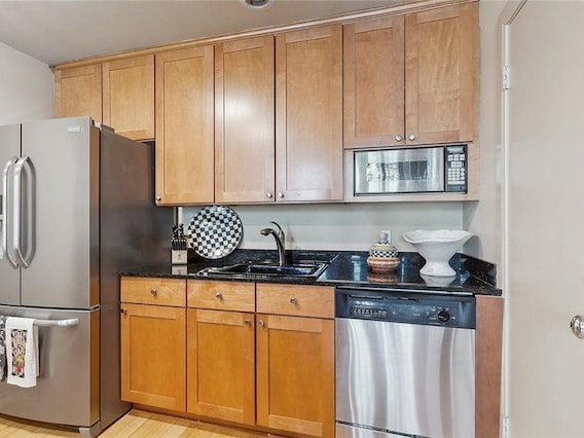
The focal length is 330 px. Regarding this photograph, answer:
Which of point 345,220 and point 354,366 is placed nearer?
point 354,366

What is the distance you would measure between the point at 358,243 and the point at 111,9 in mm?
2035

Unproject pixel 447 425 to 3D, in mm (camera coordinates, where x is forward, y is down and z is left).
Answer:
(1504, 940, -709)

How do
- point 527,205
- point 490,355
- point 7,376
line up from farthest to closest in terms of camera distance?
point 7,376
point 490,355
point 527,205

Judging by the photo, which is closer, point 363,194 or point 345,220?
point 363,194

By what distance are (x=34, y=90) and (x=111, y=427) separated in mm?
2340

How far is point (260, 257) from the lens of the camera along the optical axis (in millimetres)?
2431

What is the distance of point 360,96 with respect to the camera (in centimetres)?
188

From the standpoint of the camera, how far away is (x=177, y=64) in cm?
218

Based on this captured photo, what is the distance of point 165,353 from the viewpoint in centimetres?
192

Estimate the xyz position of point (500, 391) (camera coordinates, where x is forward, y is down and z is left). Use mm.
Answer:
(1448, 755, -911)

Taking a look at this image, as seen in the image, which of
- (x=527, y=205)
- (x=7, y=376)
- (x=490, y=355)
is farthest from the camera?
(x=7, y=376)

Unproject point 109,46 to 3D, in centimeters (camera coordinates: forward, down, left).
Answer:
(221, -117, 124)

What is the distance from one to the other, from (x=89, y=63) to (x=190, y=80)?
839mm

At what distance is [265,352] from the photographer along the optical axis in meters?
1.74

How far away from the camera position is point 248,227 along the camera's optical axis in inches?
97.6

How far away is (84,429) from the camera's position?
1766 millimetres

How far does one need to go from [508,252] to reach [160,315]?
1815 mm

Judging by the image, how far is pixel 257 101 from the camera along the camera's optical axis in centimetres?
204

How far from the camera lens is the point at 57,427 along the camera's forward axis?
1907mm

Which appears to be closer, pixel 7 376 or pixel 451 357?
pixel 451 357

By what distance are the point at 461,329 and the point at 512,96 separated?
1018mm

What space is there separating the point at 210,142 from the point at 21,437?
2.01 meters
